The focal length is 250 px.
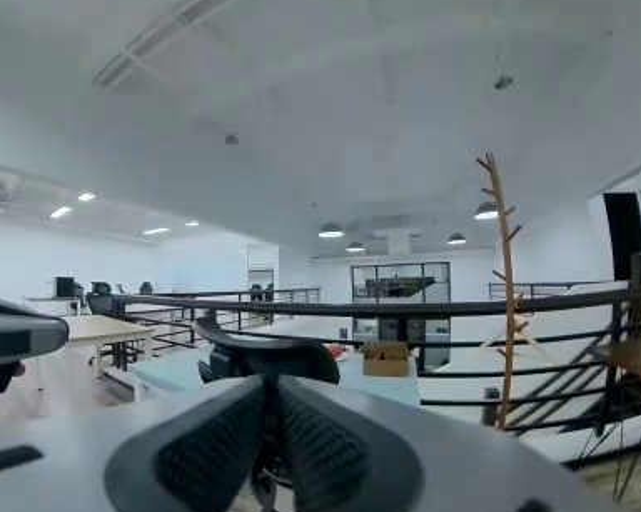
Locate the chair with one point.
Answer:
[267, 349]

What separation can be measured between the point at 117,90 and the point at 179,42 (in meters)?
1.108

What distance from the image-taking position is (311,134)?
3912 millimetres

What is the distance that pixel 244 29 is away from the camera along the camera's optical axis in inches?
77.83

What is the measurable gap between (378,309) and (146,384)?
132.6cm

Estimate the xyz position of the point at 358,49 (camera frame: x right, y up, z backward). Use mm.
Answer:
(513, 2310, -2395)

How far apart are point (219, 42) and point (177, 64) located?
588 millimetres

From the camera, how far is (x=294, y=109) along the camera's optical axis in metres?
3.344

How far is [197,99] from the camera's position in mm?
2813

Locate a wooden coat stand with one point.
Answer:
[501,277]

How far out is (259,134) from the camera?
12.434 feet

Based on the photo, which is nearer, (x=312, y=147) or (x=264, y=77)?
(x=264, y=77)

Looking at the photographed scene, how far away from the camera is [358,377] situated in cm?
105.5

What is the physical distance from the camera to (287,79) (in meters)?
2.788

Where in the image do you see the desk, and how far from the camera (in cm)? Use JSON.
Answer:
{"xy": [171, 374], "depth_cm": 92.2}

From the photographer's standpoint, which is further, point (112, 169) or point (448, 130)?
point (448, 130)

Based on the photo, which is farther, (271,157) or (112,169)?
(271,157)

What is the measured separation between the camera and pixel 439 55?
2500mm

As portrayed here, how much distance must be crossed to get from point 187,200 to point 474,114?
4.660m

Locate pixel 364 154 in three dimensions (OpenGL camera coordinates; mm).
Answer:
(854, 1868, -4514)
